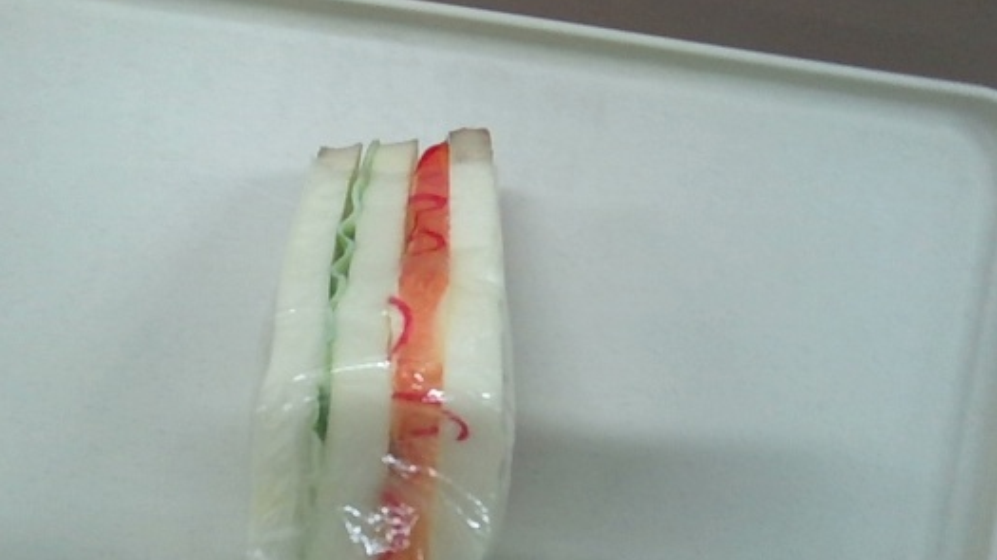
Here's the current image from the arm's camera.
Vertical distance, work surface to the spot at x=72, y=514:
0 millimeters
